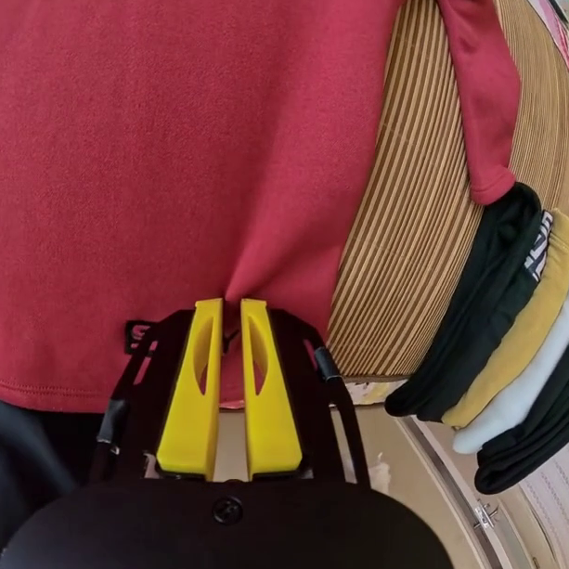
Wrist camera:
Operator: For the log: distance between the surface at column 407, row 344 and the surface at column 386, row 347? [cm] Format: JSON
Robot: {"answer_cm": 2.8}
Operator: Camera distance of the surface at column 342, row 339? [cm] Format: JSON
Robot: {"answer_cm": 20.7}
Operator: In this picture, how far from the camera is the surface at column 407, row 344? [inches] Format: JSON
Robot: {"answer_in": 9.6}
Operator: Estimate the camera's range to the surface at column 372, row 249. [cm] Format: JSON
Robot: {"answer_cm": 17.8}
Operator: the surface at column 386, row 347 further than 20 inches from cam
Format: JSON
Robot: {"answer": false}
